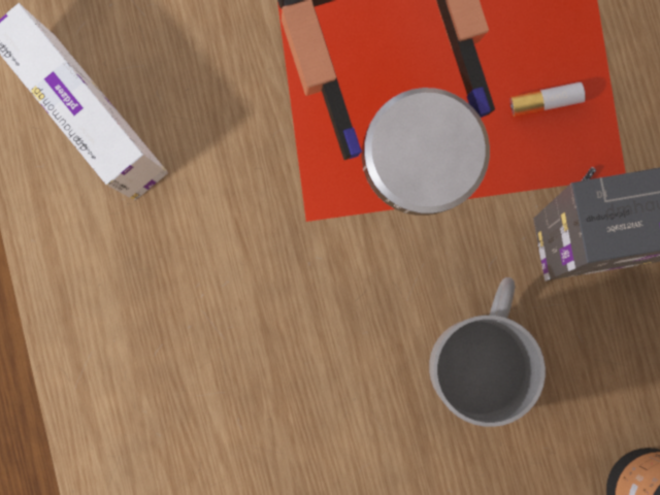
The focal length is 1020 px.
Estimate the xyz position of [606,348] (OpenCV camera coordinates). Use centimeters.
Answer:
(24.9, 9.0, 92.1)

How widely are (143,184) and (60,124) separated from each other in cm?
9.9

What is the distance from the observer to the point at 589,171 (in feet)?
3.05

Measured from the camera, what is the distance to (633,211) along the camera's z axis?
723mm

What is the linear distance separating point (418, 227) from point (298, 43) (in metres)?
0.30

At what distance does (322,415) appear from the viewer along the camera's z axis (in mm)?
932

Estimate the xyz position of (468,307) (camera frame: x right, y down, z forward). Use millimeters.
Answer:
(126, 55, 933)

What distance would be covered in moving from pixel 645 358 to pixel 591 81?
0.842 ft

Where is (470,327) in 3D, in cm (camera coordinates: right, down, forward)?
(12.8, 7.2, 92.7)

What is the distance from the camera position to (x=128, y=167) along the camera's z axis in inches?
34.21

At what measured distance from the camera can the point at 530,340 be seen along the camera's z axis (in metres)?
0.82

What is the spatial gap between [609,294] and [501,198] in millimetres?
130

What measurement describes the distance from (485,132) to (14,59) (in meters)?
0.43

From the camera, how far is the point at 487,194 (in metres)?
0.94

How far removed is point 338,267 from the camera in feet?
3.10

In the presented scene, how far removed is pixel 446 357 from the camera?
926 millimetres

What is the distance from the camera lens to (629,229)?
722 millimetres
